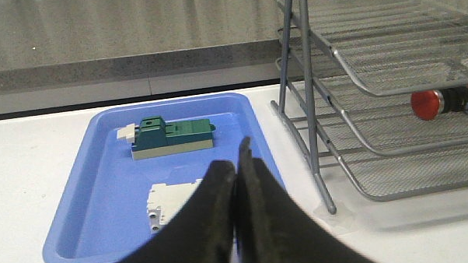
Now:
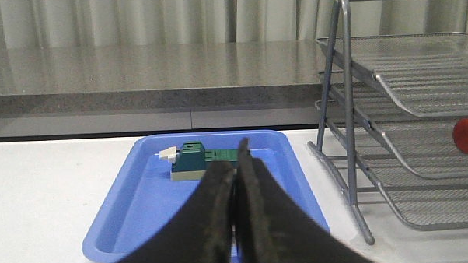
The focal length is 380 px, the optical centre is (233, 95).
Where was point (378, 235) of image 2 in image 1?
[339, 201]
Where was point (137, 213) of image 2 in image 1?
[99, 202]
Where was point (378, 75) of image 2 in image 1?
[336, 51]
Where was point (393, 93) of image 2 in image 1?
[351, 71]
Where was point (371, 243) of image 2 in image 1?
[334, 212]
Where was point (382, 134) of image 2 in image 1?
[341, 111]
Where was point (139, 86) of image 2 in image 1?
[88, 55]
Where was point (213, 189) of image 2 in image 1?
on the gripper
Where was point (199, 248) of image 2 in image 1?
on the gripper
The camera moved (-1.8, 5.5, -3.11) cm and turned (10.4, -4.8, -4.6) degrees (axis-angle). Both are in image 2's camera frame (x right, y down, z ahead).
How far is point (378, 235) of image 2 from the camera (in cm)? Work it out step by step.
In image 1: (339, 201)
Lens distortion: small
Corrected for the turn = (339, 201) rotated by (-10.4, 4.8, 4.6) degrees = (371, 295)
Parallax in y = 295 − 235 = 60 px
Pixels from centre = 295 − 95 = 200 px
Depth = (focal length × move down − pixels from centre × move ahead) / parallax = (380 × 5.5 − 200 × (-3.11)) / 60 = (2090 − (-622)) / 60 = 2712 / 60 = 45.2 cm
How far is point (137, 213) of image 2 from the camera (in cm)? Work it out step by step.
In image 1: (99, 202)
Lens distortion: small
Corrected for the turn = (99, 202) rotated by (-10.4, 4.8, 4.6) degrees = (115, 266)
Parallax in y = 266 − 213 = 53 px
Pixels from centre = 266 − 95 = 171 px
Depth = (focal length × move down − pixels from centre × move ahead) / parallax = (380 × 5.5 − 171 × (-3.11)) / 53 = (2090 − (-531.81)) / 53 = 2621.81 / 53 = 49.5 cm
